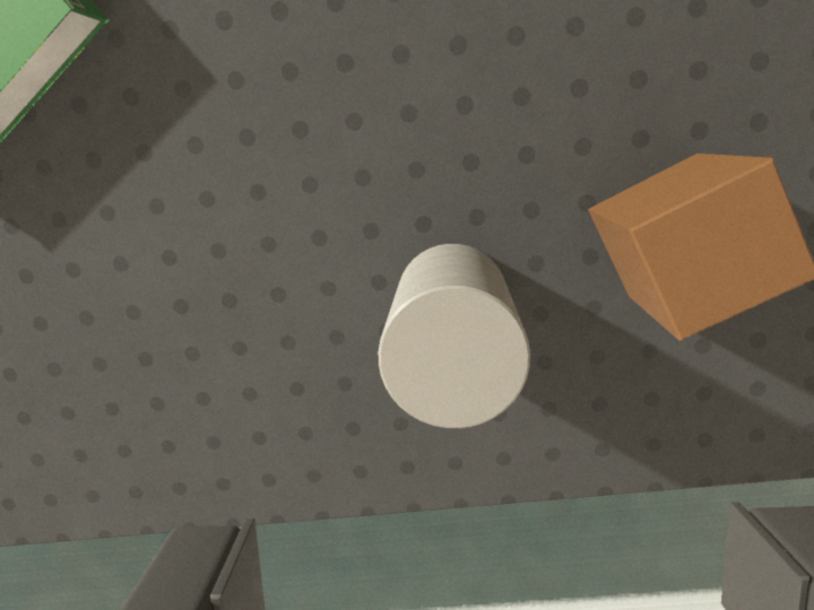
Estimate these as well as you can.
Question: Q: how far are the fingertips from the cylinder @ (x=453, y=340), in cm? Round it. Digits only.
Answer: 12

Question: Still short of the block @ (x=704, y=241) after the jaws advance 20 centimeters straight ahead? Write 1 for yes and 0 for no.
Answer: 0

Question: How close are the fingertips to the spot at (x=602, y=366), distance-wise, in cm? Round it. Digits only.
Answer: 22

